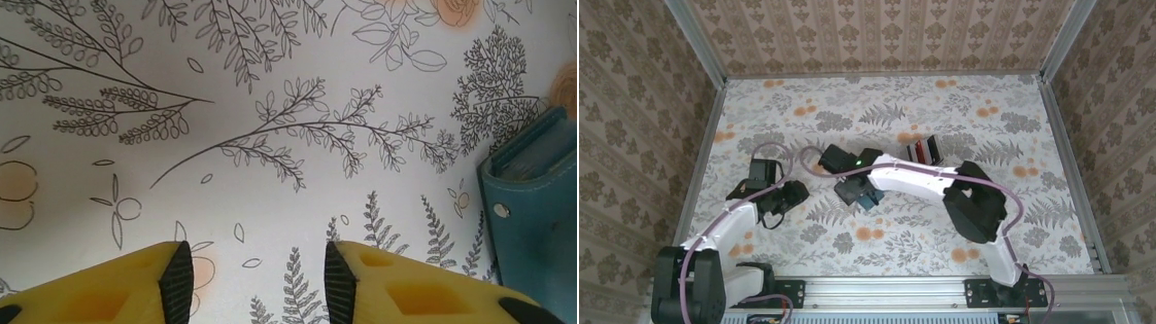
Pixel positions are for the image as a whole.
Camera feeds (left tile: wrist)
> Is the card holder at (536,216) still farther away than 4 centimetres along the line the tool tip is pointing?
yes
> left or right of the jaws: the card holder at (536,216)
Tell me briefly.
Right, as far as I can tell.
